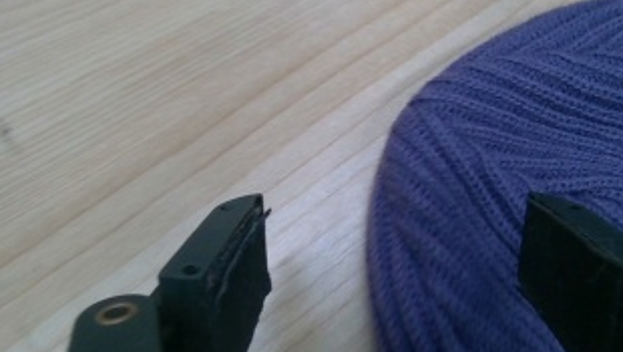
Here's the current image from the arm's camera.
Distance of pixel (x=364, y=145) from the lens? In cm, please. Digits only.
14.8
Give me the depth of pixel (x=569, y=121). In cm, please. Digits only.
13.5
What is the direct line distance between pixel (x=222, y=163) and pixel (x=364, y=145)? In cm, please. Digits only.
4.8
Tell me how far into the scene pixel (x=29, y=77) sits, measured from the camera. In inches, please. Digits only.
6.5
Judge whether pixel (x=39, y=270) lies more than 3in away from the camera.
Yes.
